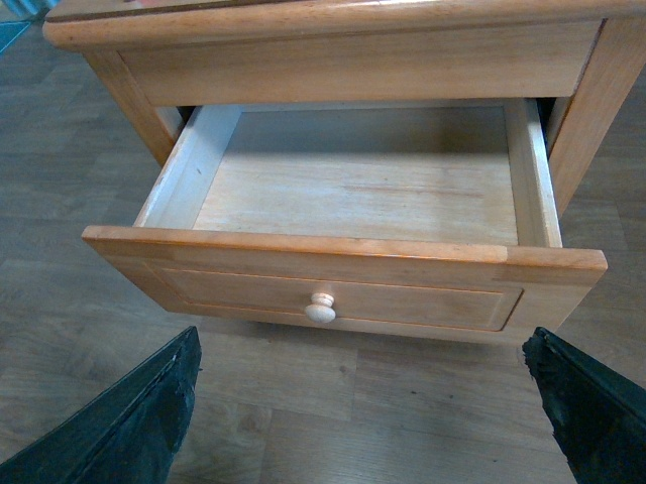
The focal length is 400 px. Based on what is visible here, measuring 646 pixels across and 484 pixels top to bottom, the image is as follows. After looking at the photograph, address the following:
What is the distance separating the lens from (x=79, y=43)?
1.086 feet

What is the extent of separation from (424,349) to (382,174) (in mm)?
320

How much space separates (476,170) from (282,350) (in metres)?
0.417

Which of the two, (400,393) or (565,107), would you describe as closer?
(565,107)

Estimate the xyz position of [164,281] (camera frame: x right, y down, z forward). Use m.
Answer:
(-0.143, 0.031, 0.359)

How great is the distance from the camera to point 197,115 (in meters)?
0.432

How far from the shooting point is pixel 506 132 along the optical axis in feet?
1.436

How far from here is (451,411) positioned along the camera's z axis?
0.573 m

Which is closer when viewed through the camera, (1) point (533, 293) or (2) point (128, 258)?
(1) point (533, 293)

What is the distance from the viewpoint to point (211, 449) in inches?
23.45

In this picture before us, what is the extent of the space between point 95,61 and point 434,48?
0.292m

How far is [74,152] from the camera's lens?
1.043m

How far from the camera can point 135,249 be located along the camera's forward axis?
1.028 ft

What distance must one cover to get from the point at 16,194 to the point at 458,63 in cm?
110.6

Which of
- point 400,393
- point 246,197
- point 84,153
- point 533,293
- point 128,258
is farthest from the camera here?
point 84,153

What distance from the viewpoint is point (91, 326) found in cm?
75.2

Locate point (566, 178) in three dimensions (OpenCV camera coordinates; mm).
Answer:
(234, -65, 383)
